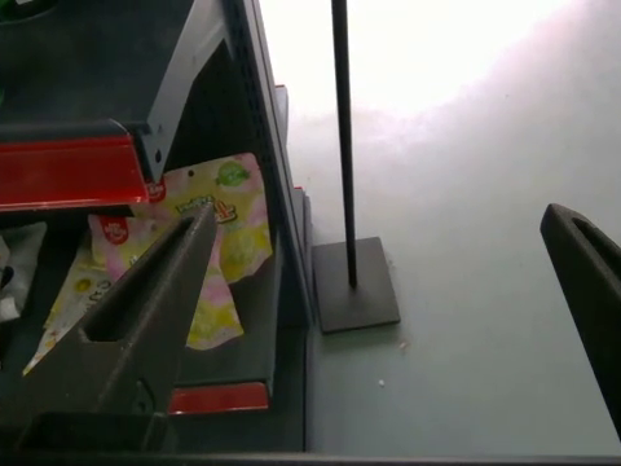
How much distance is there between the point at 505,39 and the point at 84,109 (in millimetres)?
2151

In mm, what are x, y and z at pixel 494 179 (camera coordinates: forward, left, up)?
(1456, -655, 189)

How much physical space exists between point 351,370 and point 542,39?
1.813 metres

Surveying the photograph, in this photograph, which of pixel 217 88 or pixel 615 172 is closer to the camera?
pixel 217 88

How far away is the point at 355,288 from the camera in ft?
3.934

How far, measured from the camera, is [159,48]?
0.310 meters

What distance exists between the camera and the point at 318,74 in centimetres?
181.5

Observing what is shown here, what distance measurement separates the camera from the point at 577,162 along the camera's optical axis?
1.476 metres

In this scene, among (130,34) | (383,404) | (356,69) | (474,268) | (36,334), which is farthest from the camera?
(356,69)

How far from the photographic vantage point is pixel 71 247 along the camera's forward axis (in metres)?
0.757

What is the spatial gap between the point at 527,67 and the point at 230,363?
1859 mm

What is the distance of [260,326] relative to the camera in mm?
631

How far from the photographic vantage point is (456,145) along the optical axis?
1.564 metres

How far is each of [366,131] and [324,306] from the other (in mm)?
771

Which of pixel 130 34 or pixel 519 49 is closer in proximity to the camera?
pixel 130 34

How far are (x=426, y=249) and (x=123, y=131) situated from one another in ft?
3.819

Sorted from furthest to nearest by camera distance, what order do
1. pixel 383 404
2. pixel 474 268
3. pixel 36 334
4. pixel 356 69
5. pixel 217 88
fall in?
pixel 356 69 > pixel 474 268 > pixel 383 404 > pixel 36 334 > pixel 217 88

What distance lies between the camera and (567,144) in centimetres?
153.3

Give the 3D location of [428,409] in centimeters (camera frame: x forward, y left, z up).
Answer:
(103.6, -29.7, -44.1)

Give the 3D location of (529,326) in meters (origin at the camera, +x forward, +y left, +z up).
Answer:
(1.129, -0.609, -0.261)

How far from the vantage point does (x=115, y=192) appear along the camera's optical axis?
0.857 feet

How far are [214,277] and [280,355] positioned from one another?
0.547 meters

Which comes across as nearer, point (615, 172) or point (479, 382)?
point (479, 382)
